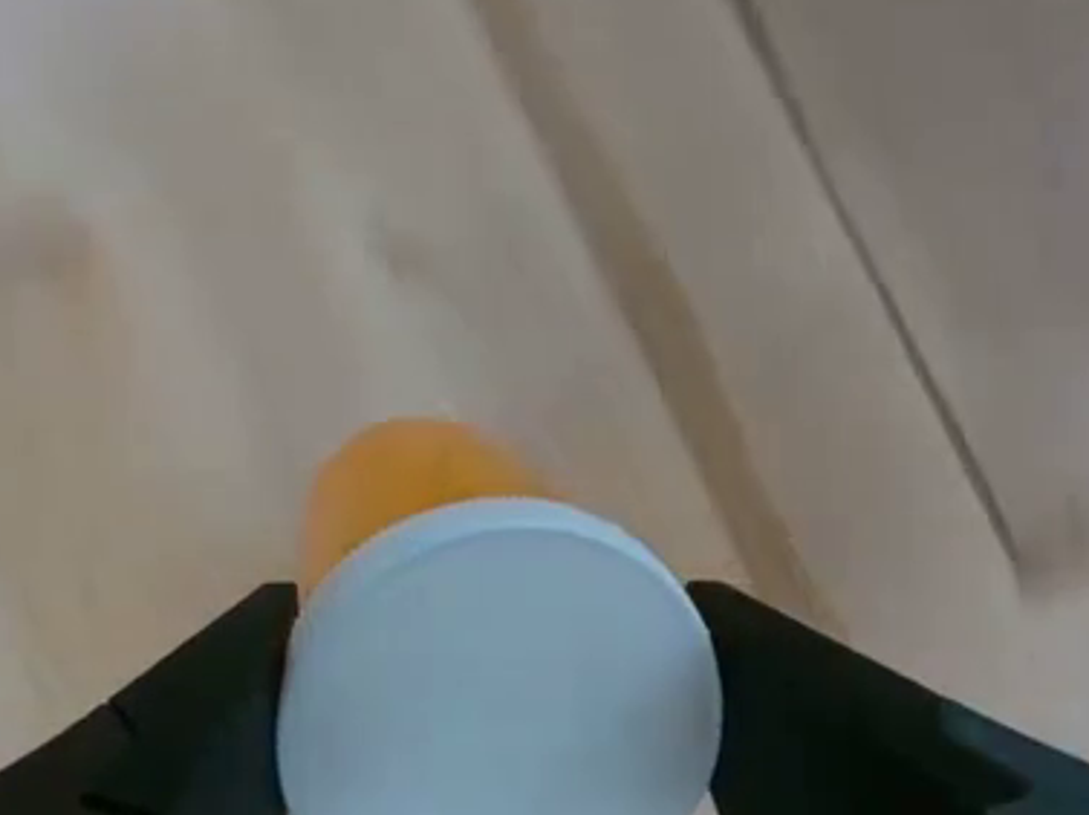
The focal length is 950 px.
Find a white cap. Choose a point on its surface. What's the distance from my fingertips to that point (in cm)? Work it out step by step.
Where the fingertips would meet: pixel (512, 643), depth ≈ 10.9 cm
White cap: pixel (501, 715), depth ≈ 8.6 cm
Forward = object depth − fingertip depth = 8.6 − 10.9 = -2.3 cm
Right of the fingertips ≈ -0.3 cm
Down from the fingertips ≈ 0.3 cm
Straight-line distance = √(forward² + right² + down²) = √((-2.3)² + (-0.3)² + 0.3²) = 2.3 cm
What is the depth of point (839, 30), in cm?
17.4
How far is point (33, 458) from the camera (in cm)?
19.4
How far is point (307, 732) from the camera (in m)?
0.09
